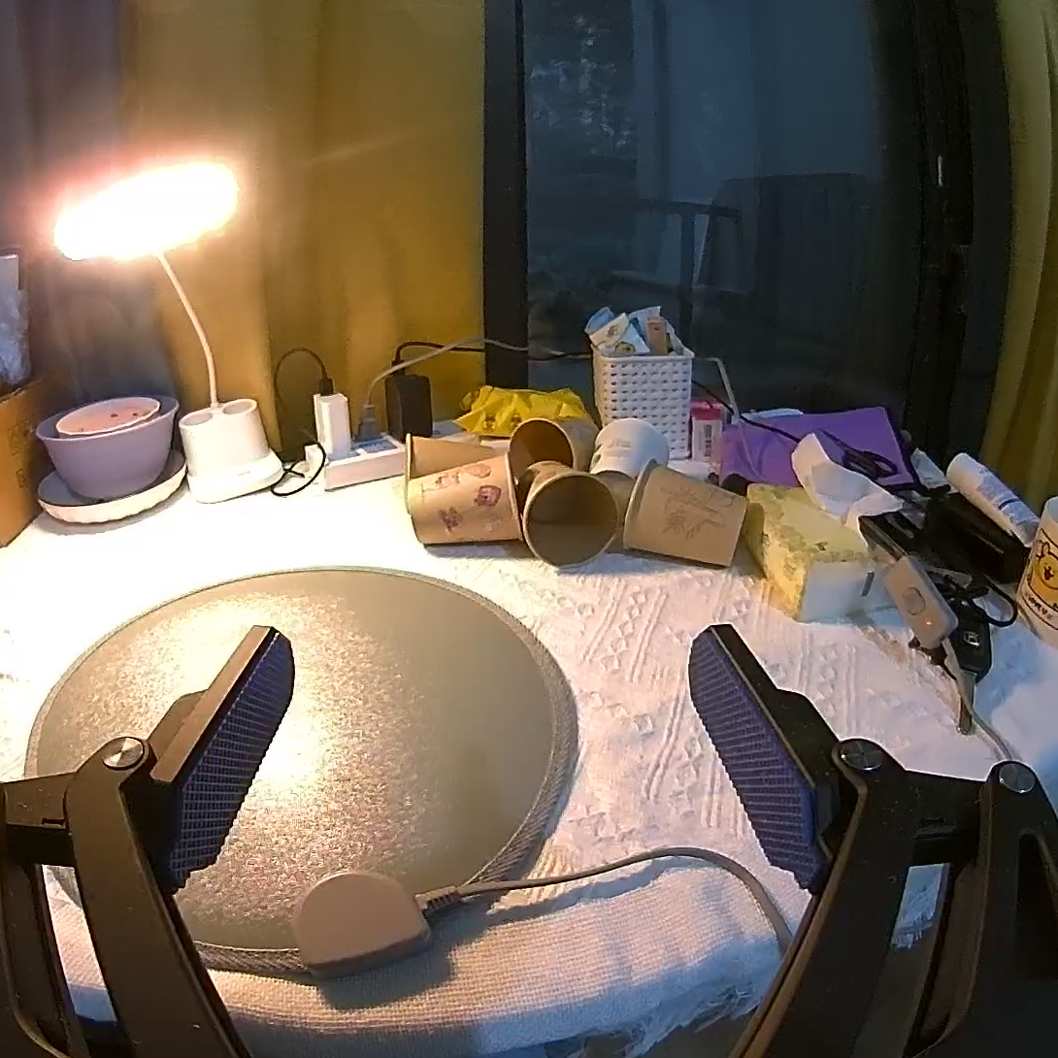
### Which side of the frame, left or right, would you cut away to lose the brown paper cup @ [684, 518] while keeping the desk lamp @ [156, 212]? Answer in JSON.
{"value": "right"}

### Which side of the image centre has room free of the desk lamp @ [156, 212], right or left? Answer in JSON.
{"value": "right"}

